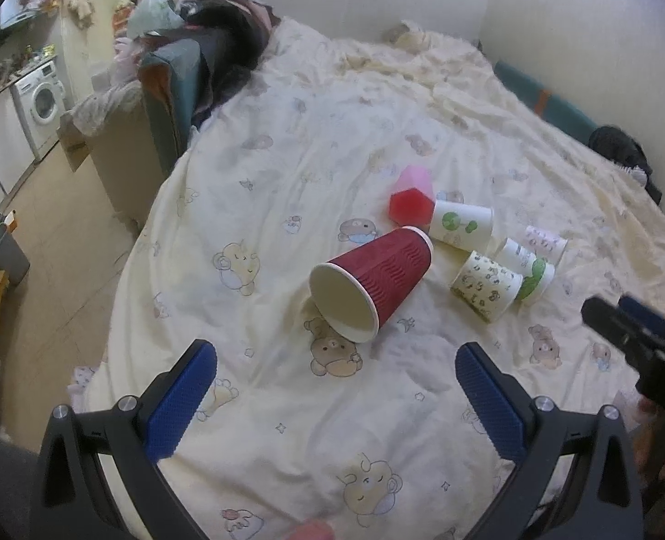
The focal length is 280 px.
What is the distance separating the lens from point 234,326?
260mm

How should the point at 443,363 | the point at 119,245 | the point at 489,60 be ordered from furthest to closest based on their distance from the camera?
the point at 489,60
the point at 119,245
the point at 443,363

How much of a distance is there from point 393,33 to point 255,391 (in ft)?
5.61

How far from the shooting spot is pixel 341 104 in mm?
576

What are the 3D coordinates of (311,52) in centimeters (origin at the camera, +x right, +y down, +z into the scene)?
(-7.9, -78.5, 79.8)

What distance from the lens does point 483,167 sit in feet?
1.60

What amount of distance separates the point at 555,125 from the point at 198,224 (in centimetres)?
139.2

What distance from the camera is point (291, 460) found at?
174mm

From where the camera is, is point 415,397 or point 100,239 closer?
point 415,397

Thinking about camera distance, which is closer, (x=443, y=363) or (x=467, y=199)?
(x=443, y=363)

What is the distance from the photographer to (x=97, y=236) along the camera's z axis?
0.88 m

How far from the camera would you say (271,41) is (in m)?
0.81

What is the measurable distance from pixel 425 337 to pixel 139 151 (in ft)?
2.58

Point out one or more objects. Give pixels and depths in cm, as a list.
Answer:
- pale pink patterned paper cup [546,242]: 32.3 cm
- dark red ribbed paper cup [376,280]: 23.5 cm
- pink-and-red faceted plastic cup [411,198]: 35.1 cm
- white-and-green paper cup [527,268]: 29.7 cm
- cream cartoon-print bedsheet [287,426]: 20.5 cm
- bed [379,119]: 56.8 cm

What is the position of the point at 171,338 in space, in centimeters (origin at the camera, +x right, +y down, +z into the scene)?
(-14.0, 6.0, 21.2)

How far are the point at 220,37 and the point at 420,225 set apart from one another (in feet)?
2.33

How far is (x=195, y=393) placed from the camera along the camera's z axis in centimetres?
8.7

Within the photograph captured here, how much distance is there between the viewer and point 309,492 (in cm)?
16.0
